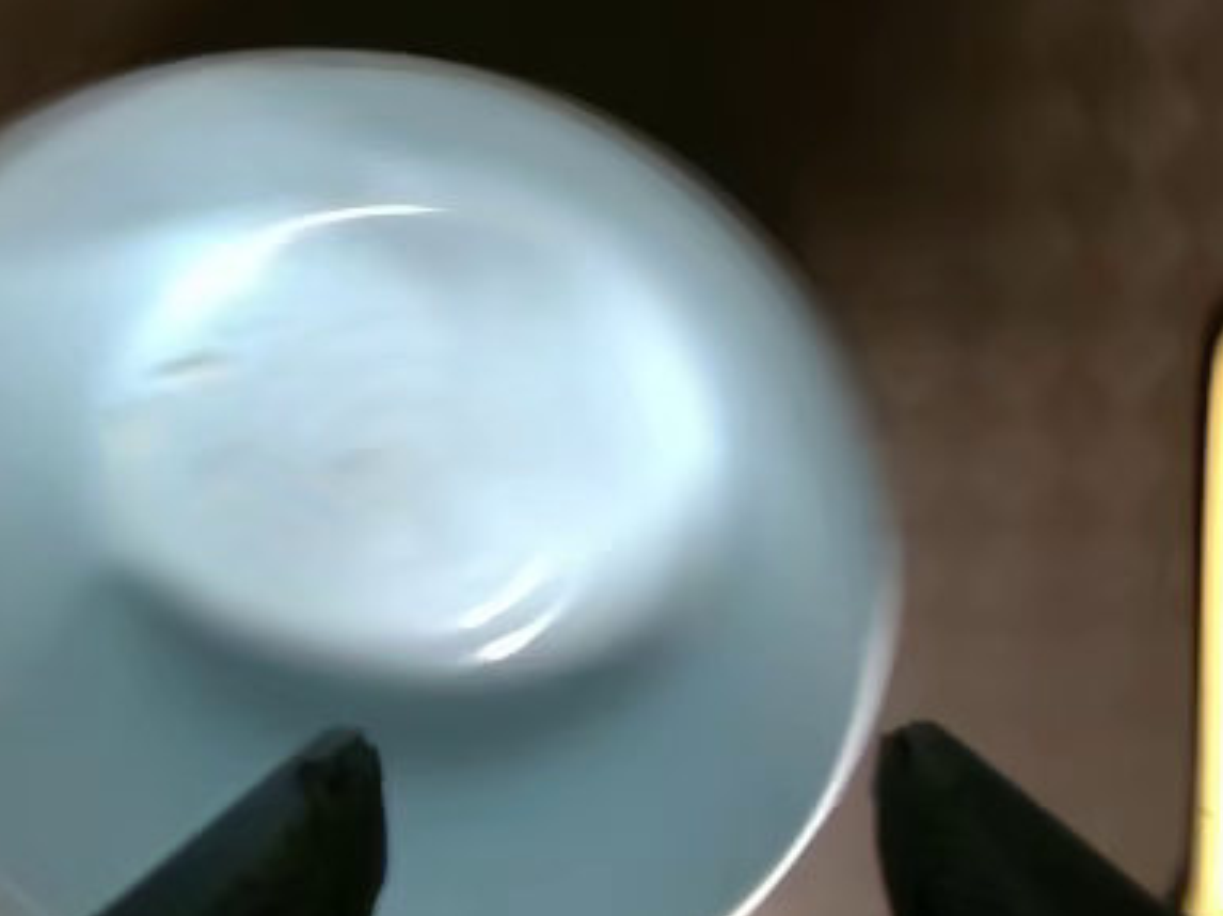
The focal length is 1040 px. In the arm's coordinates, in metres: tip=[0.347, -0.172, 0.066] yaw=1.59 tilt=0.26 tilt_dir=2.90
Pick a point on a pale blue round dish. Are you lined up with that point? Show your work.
Pale blue round dish: at (324, 475)
Spot straight below the gripper: (583, 533)
Gap right in the picture ≈ -0.040 m
Gap up in the picture ≈ 0.009 m
Picture right, in the arm's axes = (cos(yaw), sin(yaw)) = (cos(1.59), sin(1.59)) = (-0.019, 1.000)
Picture up, in the arm's axes = (-sin(yaw), cos(yaw)) = (-1.000, -0.019)
Move = gap right * picture right + gap up * picture up = -0.040 * (-0.019, 1.000) + 0.009 * (-1.000, -0.019) = (-0.008, -0.040) m
New position = tip + move = (0.347, -0.172) + (-0.008, -0.040) = (0.339, -0.212) m
Distance to move = sqrt((-0.008)^2 + (-0.040)^2) = 0.041 m
Lined up (within 0.02 m)? 0.041 >= 0.02, so no
